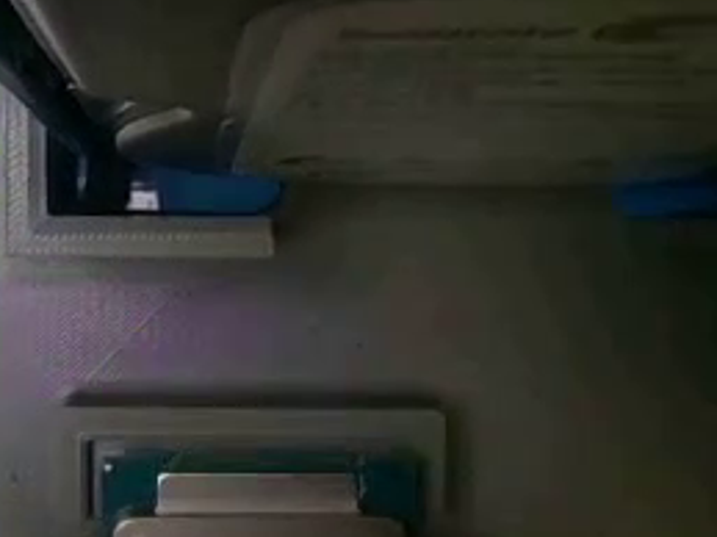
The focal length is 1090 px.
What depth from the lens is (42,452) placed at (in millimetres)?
166

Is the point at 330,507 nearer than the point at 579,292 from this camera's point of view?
Yes

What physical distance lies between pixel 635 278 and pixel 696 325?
12 mm

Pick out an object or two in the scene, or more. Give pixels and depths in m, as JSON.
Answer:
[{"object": "grey holder", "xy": [250, 435], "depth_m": 0.162}]

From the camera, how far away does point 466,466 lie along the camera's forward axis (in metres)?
0.18

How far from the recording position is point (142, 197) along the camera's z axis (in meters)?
0.16

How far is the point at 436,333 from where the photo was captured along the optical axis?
175 mm

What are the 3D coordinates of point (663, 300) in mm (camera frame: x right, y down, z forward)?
(46, 5, 180)

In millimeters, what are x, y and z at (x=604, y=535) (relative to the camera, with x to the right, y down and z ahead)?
(38, 42, 181)

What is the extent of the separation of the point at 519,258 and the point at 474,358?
1.7 cm

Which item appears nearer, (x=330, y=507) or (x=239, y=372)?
(x=330, y=507)

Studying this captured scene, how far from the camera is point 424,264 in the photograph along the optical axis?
17.4 cm

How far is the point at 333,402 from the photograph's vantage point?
0.17 m

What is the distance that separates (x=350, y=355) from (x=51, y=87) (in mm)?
92

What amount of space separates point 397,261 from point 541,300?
0.076 ft

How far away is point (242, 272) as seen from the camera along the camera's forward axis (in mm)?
169

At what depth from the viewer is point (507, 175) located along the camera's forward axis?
0.504 feet
